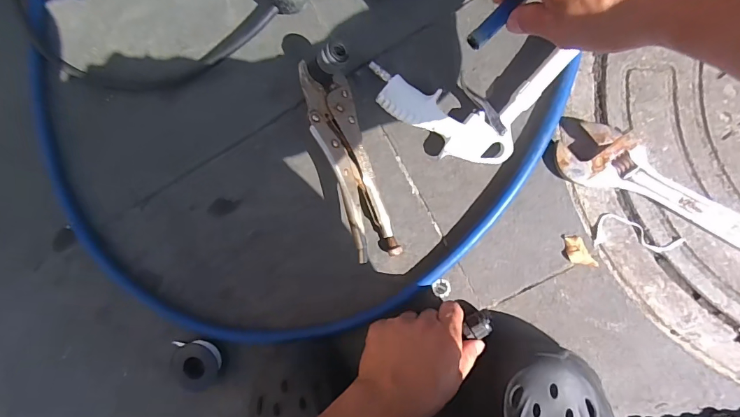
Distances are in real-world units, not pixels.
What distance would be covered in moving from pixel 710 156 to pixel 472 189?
24.3cm

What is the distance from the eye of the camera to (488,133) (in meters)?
0.432

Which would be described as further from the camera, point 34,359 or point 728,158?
point 34,359

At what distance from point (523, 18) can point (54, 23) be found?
0.570 meters

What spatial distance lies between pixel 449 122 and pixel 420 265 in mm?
159

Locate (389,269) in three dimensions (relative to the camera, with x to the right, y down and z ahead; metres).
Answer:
(0.022, 0.069, 0.466)

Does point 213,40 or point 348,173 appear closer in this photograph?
point 348,173

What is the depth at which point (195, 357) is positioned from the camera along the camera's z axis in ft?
1.553

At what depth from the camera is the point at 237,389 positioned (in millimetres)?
497

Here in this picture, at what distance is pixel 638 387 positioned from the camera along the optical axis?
1.422 feet

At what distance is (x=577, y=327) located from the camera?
0.440 m

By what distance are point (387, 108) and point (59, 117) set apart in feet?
1.374

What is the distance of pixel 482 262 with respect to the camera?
0.454 m

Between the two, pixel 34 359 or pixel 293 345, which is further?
pixel 34 359

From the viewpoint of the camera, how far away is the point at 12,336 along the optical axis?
528 mm

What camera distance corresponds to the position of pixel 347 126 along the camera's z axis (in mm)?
449

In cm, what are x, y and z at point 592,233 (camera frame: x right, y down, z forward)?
(23.9, 2.7, 44.0)

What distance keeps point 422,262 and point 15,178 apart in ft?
2.032

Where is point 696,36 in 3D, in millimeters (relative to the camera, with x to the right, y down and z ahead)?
(196, -104, 247)

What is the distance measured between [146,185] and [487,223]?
0.410m

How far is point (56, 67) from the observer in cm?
53.4
